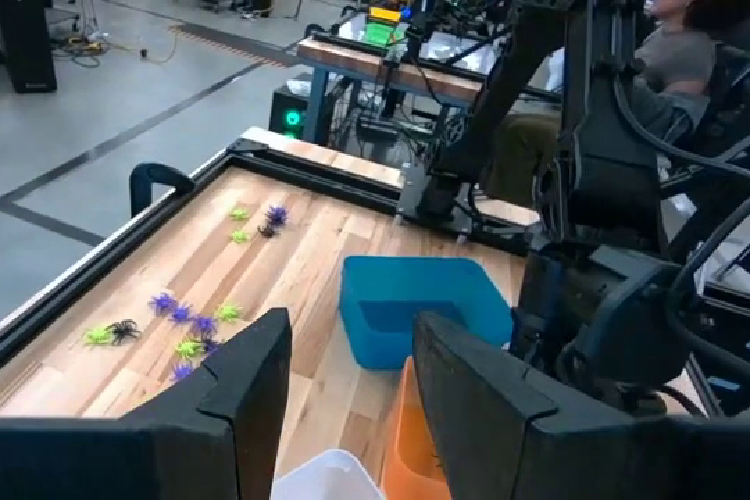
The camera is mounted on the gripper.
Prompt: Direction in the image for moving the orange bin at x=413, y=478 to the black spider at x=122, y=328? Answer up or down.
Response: up

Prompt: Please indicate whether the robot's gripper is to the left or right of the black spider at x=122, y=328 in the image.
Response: right

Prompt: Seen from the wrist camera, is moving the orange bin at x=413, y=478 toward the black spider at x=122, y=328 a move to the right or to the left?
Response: left

